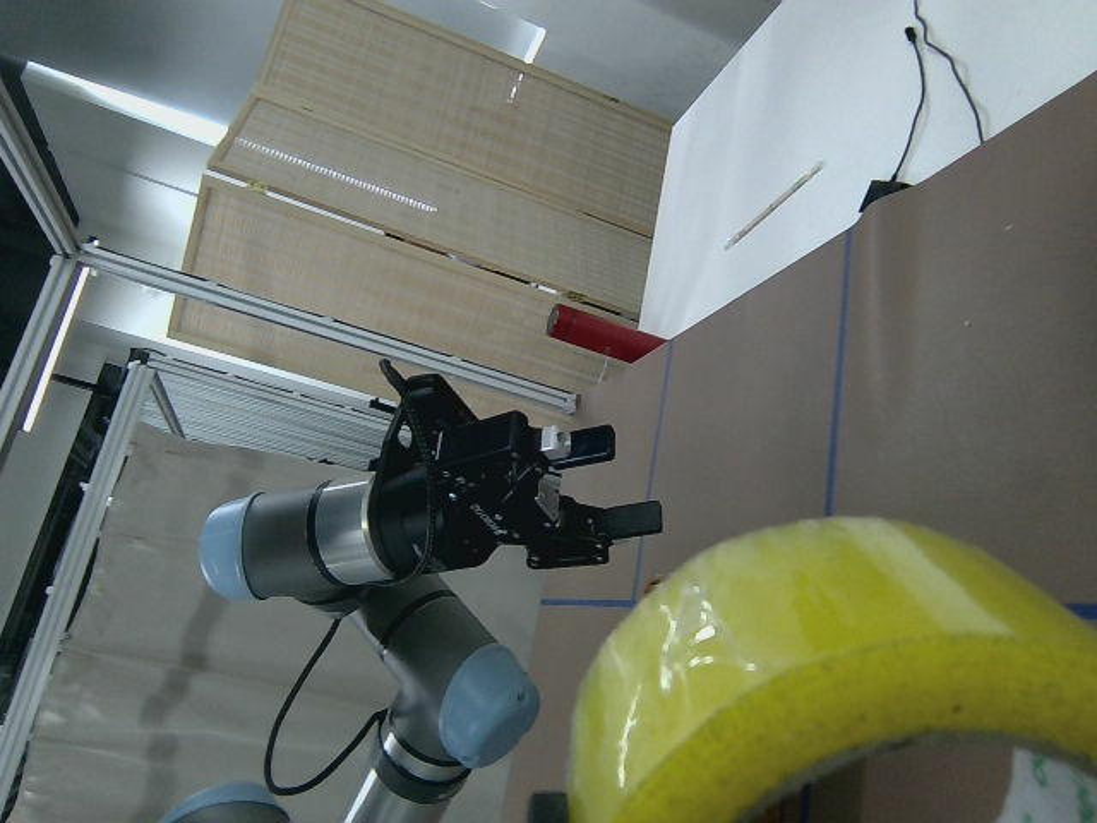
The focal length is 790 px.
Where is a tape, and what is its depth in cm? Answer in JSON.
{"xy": [813, 643], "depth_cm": 12.3}
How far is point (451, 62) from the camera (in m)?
2.312
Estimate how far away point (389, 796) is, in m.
0.596
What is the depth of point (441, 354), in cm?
149.6
